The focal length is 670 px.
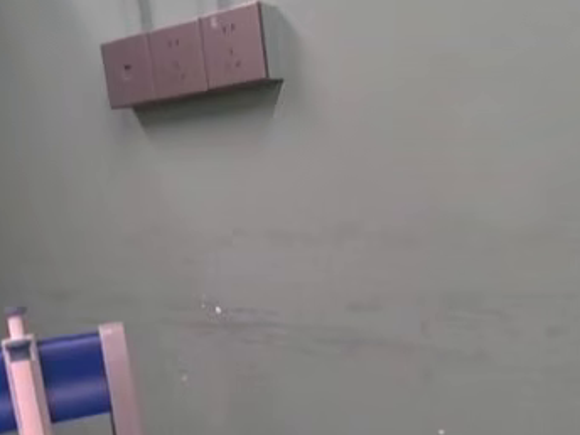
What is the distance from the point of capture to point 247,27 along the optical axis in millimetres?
790

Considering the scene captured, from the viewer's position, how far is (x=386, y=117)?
75.3cm

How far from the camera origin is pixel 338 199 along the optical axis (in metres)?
0.800

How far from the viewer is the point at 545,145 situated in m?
0.666

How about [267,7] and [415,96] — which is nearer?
[415,96]

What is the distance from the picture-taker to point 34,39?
41.23 inches

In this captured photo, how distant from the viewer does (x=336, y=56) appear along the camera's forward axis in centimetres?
77.8

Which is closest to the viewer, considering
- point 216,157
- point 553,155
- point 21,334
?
point 21,334

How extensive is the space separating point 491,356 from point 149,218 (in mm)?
518

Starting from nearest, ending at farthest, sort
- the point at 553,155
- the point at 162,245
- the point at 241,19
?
the point at 553,155 < the point at 241,19 < the point at 162,245

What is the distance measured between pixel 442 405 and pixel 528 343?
0.131 m

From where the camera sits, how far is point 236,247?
892mm

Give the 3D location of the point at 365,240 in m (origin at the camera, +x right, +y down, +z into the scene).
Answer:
(0.088, 0.028, 0.787)

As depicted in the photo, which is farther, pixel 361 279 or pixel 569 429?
pixel 361 279

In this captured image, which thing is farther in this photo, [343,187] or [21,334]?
[343,187]

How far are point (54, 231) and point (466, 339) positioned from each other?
69.3cm

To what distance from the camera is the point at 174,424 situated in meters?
1.008

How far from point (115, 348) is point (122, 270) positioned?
19.15 inches

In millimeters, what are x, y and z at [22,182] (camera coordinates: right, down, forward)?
(-446, -56, 1119)

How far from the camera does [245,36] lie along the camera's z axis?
2.600 ft

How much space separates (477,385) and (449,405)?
45mm

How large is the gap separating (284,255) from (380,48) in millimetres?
276

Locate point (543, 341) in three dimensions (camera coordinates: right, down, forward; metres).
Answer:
(0.268, 0.131, 0.688)
